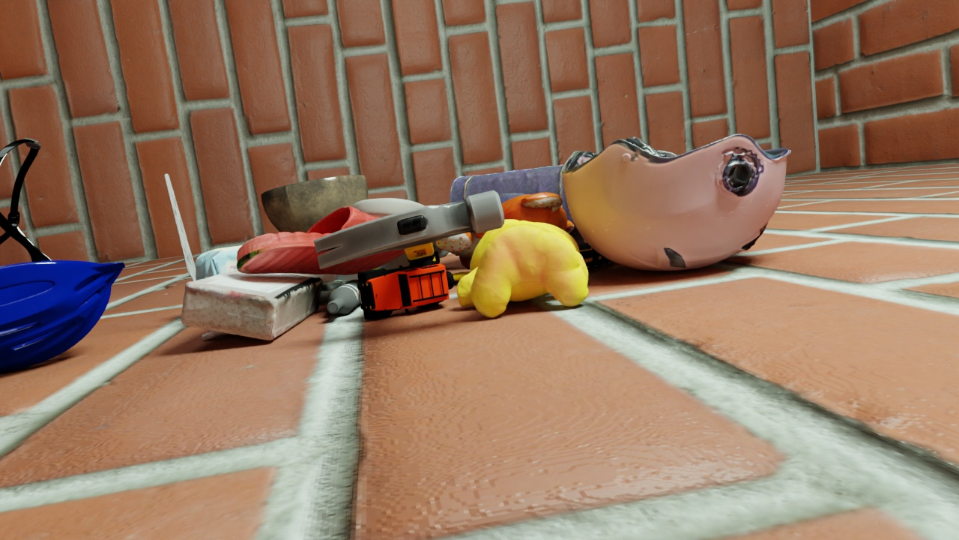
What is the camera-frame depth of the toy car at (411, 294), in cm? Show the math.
Edge pixels: (359, 294), (451, 280)
Physical size across the line of sight ~ 9.7 cm
Apparent size = sqrt((451 - 359)**2 + (294 - 280)**2) = 93 px
Focal length ~ 690 px
Distance = focal length * physical size / apparent size = 690 * 9.7 / 93 = 72.0 cm
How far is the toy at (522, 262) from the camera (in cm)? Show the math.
Edge pixels: (459, 280), (588, 280)
Physical size across the line of sight ~ 13.5 cm
Apparent size = 588 - 459 = 129 px
Distance = focal length * physical size / apparent size = 690 * 13.5 / 129 = 72.2 cm
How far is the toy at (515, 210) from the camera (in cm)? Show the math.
Edge pixels: (436, 244), (562, 200)
Physical size across the line of sight ~ 17.9 cm
Apparent size = sqrt((562 - 436)**2 + (244 - 200)**2) = 133 px
Distance = focal length * physical size / apparent size = 690 * 17.9 / 133 = 92.9 cm
